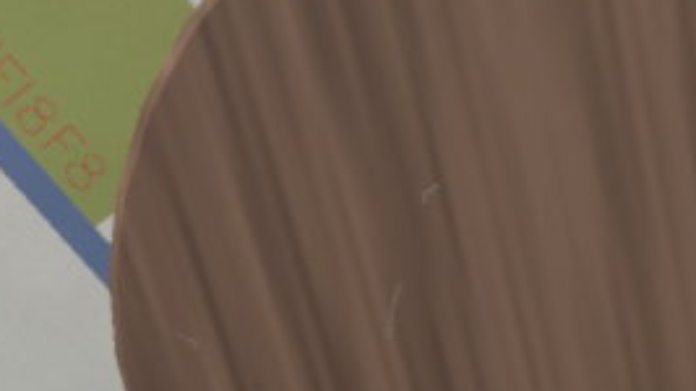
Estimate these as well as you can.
Going straight from the point at (157, 314) to the cylinder near (613, 259) covers 2.2cm.
Going straight from the point at (486, 366) to the point at (121, 71) covers 9.4cm.
Going straight from the point at (608, 188) to the point at (95, 238) covers 10.3cm.
Of the pair the point at (95, 238) and the point at (608, 188), the one farther out is the point at (95, 238).
For the point at (157, 314) versus the point at (121, 71), the deeper object is the point at (121, 71).
Relative to the camera, the cylinder near (613, 259) sits at a depth of 4.8cm.
The point at (486, 366) appears at a camera distance of 5.0cm.
